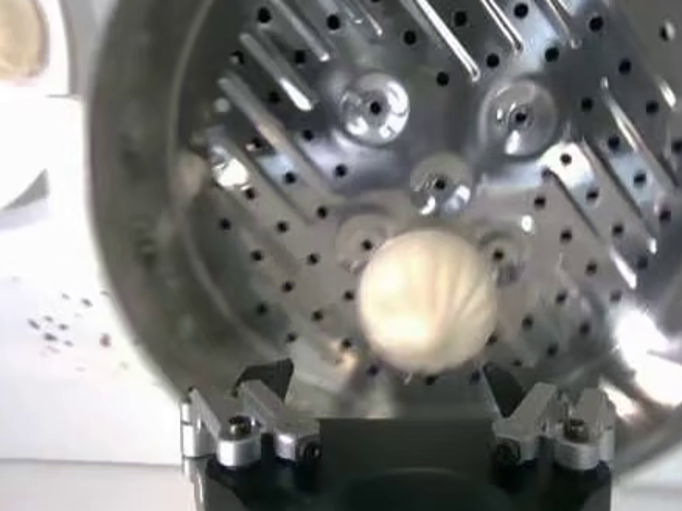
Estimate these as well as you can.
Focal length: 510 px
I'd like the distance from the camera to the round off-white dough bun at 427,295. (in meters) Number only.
0.245
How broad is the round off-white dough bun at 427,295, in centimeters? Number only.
6.9
